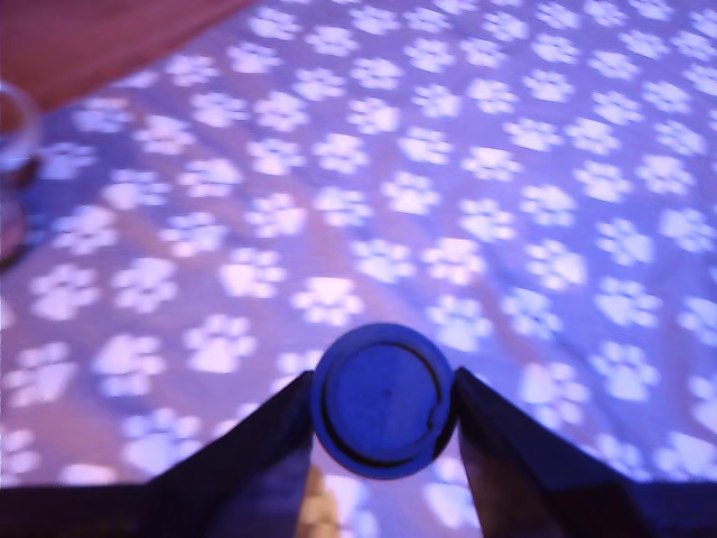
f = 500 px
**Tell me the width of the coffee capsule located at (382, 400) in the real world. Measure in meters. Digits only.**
0.033

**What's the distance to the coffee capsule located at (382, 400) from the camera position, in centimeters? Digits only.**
11.7

